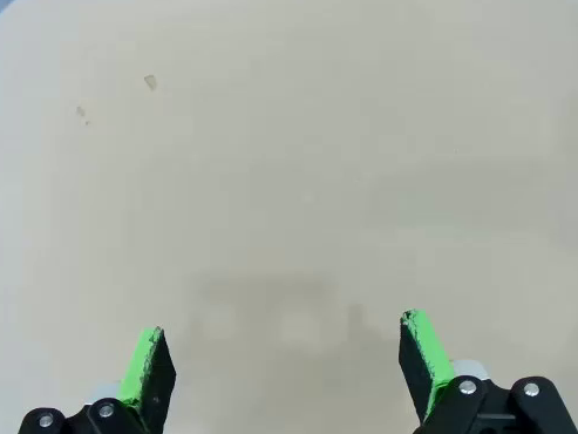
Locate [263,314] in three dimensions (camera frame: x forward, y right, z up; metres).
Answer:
(0.254, -0.016, -0.059)

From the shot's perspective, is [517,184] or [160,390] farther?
[517,184]

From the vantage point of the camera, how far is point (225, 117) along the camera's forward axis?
269 millimetres

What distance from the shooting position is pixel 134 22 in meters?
0.285

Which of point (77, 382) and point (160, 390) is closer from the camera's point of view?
point (160, 390)

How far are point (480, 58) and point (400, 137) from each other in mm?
83

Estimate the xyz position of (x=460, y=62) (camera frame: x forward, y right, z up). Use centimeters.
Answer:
(25.4, 11.3, 10.2)

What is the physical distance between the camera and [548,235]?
0.238 m

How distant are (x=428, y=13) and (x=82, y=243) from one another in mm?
287

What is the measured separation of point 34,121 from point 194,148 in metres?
0.144

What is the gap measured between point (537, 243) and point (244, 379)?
0.204 m

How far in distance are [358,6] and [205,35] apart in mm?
108

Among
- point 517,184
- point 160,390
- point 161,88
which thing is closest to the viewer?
point 160,390

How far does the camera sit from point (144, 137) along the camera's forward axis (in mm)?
274

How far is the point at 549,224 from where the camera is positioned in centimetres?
23.8

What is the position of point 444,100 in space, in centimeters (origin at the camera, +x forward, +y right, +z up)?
(25.3, 10.0, 7.5)

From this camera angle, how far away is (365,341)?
0.247 meters

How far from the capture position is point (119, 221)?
27.1 cm

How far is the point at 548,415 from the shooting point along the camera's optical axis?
0.258ft

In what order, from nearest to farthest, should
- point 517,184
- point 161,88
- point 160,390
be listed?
point 160,390
point 517,184
point 161,88

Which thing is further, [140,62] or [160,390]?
[140,62]

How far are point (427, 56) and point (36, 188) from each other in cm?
29.4

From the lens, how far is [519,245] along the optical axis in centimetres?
24.0
